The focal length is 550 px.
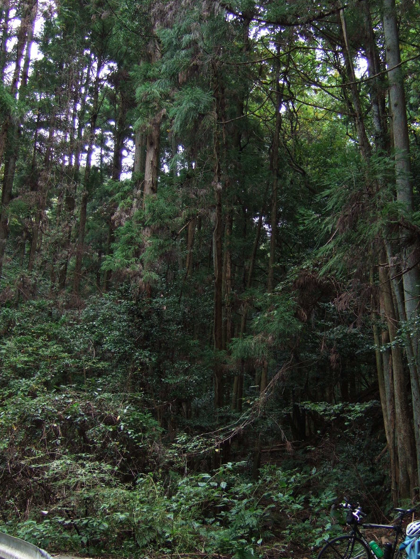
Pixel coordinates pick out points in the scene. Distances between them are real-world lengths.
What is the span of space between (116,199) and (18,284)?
15.0 feet

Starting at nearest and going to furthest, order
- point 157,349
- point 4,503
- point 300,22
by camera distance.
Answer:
point 4,503 → point 300,22 → point 157,349

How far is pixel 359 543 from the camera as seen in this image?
7109 millimetres

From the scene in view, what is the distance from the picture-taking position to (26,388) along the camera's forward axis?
11433 millimetres

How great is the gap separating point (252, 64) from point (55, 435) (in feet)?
38.1

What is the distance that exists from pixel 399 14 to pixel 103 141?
70.2ft

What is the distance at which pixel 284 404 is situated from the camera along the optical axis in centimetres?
1992

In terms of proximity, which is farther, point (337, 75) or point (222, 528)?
point (337, 75)

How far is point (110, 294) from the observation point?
16608 millimetres

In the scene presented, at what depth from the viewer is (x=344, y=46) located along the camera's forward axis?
13.5m

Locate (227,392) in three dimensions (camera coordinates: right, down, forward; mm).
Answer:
(679, 4467, 21477)

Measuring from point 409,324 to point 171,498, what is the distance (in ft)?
16.8

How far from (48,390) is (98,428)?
3451mm

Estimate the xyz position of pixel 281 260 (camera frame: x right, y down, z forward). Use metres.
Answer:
(2.62, -0.67, 19.99)

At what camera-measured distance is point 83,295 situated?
2191 cm

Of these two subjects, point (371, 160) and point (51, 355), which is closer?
point (371, 160)

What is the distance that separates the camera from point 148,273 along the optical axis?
1572 centimetres

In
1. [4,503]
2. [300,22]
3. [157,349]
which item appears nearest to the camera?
[4,503]

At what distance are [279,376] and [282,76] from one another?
29.7 feet

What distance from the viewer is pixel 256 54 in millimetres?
16177

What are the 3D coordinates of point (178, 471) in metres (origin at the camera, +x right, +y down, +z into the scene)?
(-0.69, 4.25, 11.97)

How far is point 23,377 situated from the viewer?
45.6 ft

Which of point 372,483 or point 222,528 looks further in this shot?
point 372,483
